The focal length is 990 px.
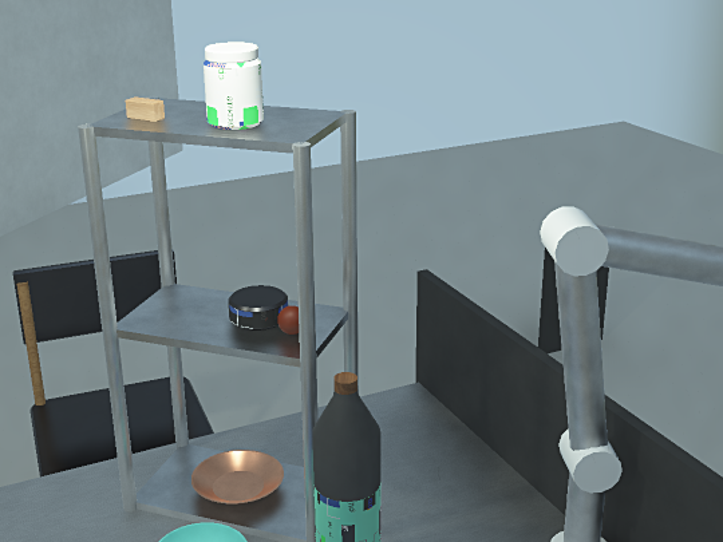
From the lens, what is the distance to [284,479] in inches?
61.03

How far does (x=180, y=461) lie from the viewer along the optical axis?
62.92 inches

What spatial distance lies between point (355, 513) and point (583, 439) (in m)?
0.307

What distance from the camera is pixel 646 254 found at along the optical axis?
1.183 meters

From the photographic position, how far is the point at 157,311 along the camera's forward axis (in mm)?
1437

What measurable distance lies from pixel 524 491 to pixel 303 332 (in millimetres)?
501

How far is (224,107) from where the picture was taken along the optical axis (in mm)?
1229

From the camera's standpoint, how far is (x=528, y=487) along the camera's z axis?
5.089 ft

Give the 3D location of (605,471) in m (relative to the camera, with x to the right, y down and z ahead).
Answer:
(0.314, 0.258, 1.280)

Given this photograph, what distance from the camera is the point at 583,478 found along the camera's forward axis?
1282 millimetres

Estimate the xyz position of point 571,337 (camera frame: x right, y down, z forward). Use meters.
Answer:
(0.257, 0.082, 1.218)

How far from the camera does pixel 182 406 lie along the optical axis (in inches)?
63.38

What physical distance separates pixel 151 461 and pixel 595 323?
0.793 meters

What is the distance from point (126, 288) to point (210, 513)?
1.282 m

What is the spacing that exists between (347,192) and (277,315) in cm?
19.8

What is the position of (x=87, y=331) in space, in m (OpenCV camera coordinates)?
(-0.741, 0.163, 2.649)

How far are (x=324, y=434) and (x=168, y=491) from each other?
0.399m

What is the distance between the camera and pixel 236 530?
1405mm
